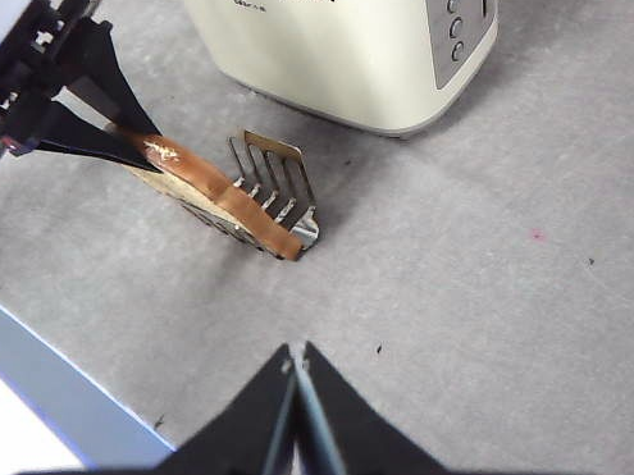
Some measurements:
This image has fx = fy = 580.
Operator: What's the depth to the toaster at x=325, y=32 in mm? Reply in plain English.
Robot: The camera is 396 millimetres from the toaster at x=325, y=32.
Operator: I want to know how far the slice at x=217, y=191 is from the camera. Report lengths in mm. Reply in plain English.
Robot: The slice at x=217, y=191 sits about 347 millimetres away.
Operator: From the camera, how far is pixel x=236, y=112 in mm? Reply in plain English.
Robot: Maybe 542 millimetres.
